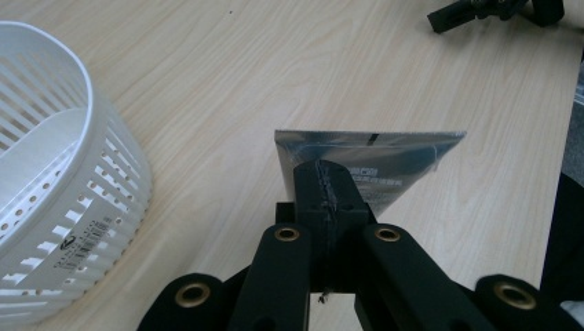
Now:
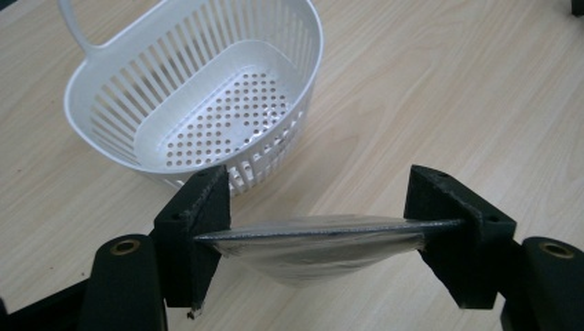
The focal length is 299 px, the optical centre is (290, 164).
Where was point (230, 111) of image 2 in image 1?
hidden
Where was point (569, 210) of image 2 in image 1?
[466, 238]
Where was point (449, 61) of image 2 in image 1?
[320, 94]
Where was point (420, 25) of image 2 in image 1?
[286, 61]
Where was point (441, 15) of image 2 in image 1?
[307, 49]
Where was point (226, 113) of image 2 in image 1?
hidden
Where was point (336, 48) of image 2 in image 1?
[193, 101]
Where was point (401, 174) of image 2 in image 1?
hidden
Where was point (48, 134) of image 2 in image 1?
out of view
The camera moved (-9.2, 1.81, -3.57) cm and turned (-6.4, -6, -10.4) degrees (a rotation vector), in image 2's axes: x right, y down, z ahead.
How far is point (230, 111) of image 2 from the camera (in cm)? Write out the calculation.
Match in image 1: hidden, so can't triangulate
Depth by eye ≈ 27.3 cm
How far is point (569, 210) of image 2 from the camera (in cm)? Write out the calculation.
Match in image 1: (466, 238)
Lens distortion: small
Corrected for the turn = (466, 238) rotated by (6.4, 6, 10.4) degrees = (491, 242)
Parallax in x = 491 - 569 = -78 px
Pixels from centre = 491 - 290 = 201 px
Depth = (focal length · move right - pixels from centre · move ahead) / parallax = (299 · (-9.2) - 201 · (-3.57)) / (-78) = (-2750.8 - (-717.57)) / (-78) = -2033.23 / (-78) = 26.1 cm
